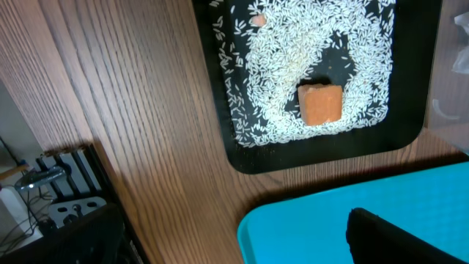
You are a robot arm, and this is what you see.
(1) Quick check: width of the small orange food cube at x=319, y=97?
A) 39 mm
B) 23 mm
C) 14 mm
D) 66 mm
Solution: A
